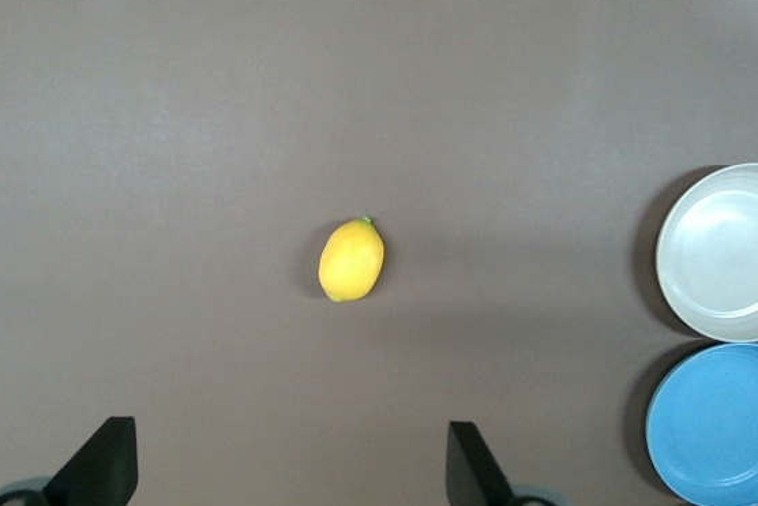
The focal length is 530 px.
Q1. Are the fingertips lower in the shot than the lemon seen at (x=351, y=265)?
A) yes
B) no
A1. A

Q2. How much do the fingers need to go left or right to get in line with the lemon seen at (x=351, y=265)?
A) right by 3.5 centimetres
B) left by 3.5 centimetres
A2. A

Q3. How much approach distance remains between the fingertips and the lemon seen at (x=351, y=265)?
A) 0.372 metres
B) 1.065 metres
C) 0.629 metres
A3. A

